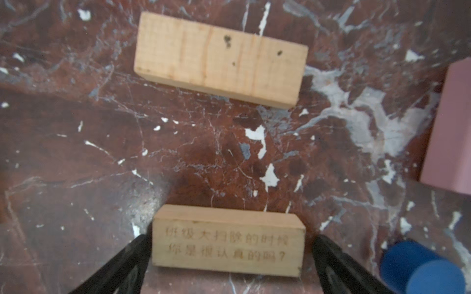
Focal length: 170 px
Which direction word would mislead someone about where the engraved tan bar at (228, 240) is relative to the blue disc at (423, 267), right or left? right
In a horizontally flipped, selfie-style version of this photo, is the blue disc at (423, 267) on the right or left? left
